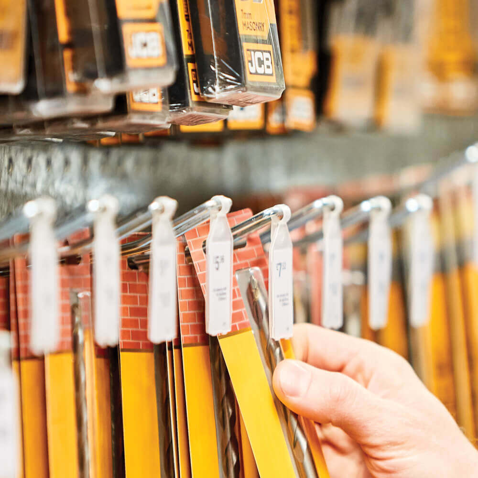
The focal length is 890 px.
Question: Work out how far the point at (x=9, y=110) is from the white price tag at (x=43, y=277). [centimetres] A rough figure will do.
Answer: 10 centimetres

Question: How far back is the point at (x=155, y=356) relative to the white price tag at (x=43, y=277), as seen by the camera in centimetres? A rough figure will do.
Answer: 9 centimetres

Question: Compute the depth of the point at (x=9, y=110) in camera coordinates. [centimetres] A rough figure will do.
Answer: 50 centimetres

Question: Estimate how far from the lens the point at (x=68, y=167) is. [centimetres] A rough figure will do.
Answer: 65 centimetres

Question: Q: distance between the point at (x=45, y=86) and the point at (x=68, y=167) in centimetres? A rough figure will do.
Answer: 17 centimetres

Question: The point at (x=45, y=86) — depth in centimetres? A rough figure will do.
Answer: 49 centimetres

